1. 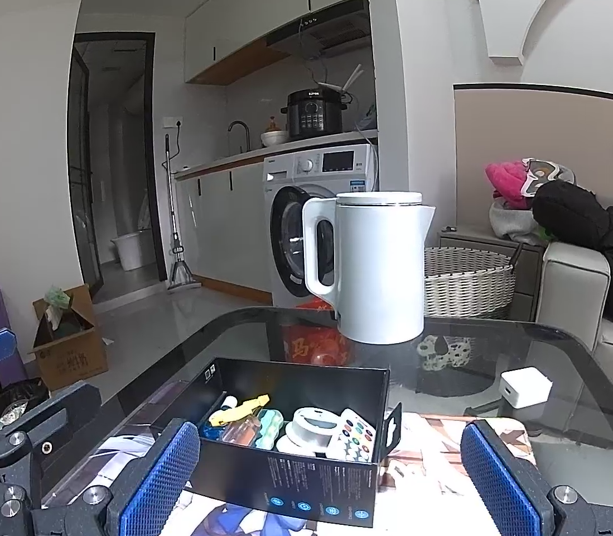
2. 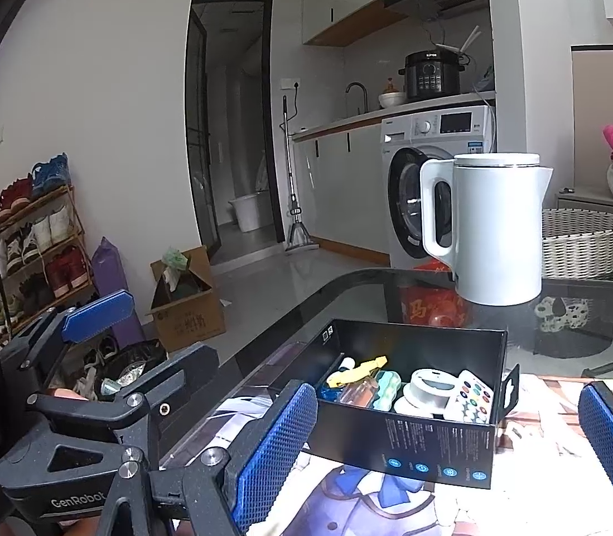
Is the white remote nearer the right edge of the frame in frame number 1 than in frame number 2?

no

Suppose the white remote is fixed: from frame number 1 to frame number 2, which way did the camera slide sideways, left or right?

left

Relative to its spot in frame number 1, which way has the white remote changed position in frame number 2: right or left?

right

